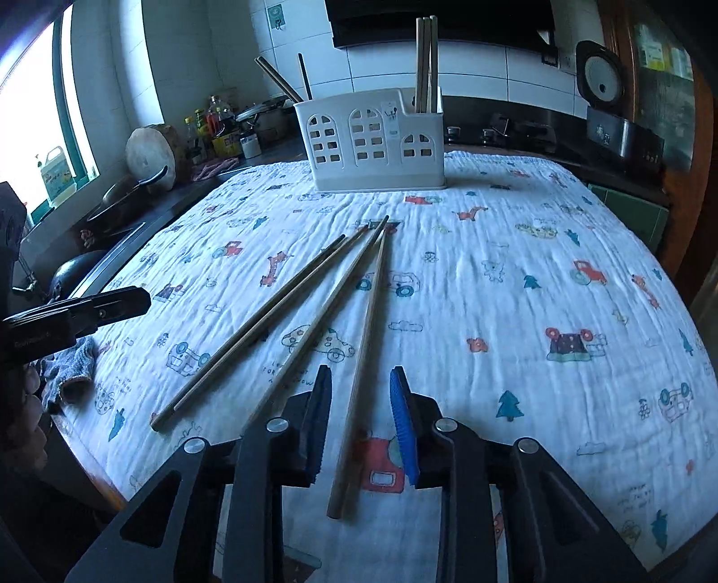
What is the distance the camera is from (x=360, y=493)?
0.354 feet

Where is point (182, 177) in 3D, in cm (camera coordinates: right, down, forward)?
(-63.7, -46.6, 78.0)

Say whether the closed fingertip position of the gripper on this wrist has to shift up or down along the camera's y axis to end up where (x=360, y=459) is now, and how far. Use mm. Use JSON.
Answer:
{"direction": "down", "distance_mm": 39}

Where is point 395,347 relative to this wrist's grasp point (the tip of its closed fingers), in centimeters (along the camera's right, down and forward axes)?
(2.2, -1.1, 3.8)

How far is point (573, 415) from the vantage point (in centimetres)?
11.0

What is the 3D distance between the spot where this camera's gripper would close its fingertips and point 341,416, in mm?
27

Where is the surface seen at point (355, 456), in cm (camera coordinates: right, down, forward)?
(-0.1, 7.4, 12.2)

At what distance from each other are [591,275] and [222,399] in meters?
0.310

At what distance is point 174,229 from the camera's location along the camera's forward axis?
1.327ft

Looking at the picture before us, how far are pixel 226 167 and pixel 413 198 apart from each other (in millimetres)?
749

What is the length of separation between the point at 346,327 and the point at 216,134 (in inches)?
41.17

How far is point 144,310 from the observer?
0.475 ft

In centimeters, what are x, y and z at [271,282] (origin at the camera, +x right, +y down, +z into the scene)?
(-7.7, -2.0, 23.8)

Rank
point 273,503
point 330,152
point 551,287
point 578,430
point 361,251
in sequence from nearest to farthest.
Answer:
point 273,503 → point 578,430 → point 551,287 → point 361,251 → point 330,152

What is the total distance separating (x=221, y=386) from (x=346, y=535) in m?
0.122

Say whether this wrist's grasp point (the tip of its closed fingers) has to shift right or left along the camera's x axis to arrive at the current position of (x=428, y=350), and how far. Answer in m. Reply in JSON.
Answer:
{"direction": "right", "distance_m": 0.041}

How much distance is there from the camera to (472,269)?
208 mm

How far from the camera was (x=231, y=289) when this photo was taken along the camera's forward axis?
24.1 cm

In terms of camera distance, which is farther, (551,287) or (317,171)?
(317,171)

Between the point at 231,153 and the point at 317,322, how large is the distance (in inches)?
38.40

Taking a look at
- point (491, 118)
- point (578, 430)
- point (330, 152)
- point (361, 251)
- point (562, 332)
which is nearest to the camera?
point (578, 430)

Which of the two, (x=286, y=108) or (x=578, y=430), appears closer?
(x=578, y=430)

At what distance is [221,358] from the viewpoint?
0.174 metres

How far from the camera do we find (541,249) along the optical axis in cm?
21.6

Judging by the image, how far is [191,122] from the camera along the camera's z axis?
30.16 inches

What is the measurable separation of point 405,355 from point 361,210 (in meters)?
0.204
